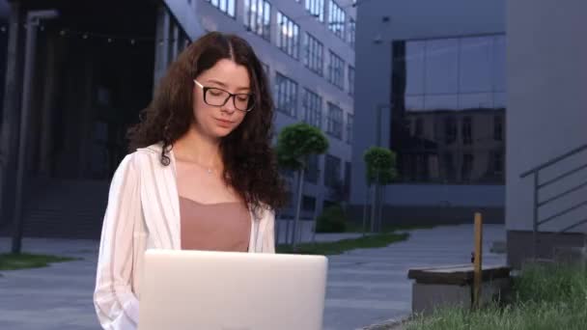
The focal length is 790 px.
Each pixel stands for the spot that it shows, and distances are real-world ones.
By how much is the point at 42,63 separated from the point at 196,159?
29.7 m

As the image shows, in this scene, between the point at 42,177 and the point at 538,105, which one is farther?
the point at 42,177

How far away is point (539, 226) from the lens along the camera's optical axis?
1112 centimetres

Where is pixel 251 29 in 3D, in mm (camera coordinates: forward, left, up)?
(36656, 1937, 6255)

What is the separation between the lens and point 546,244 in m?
10.9

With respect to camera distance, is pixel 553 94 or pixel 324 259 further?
pixel 553 94

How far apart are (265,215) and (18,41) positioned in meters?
25.4

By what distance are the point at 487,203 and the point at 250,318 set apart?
37200 millimetres

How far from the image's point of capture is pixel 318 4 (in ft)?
152

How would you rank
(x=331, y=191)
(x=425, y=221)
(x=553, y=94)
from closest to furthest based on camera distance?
(x=553, y=94)
(x=425, y=221)
(x=331, y=191)

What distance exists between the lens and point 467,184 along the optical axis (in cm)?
3809

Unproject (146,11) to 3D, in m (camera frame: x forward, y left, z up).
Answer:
(26.48, 4.91, 5.13)

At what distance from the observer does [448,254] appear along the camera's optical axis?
17.8m

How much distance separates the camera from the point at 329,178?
172 feet

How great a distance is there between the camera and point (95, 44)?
32.5m

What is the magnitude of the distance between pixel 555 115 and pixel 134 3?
17.5m

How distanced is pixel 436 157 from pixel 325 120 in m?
12.7

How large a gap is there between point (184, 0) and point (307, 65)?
20.2m

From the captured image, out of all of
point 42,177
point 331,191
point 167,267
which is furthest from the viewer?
point 331,191

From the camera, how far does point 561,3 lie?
11.6 metres

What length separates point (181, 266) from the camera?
1574 millimetres

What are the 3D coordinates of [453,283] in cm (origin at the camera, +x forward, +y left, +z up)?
(607, -122, -90)

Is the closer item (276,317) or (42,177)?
(276,317)
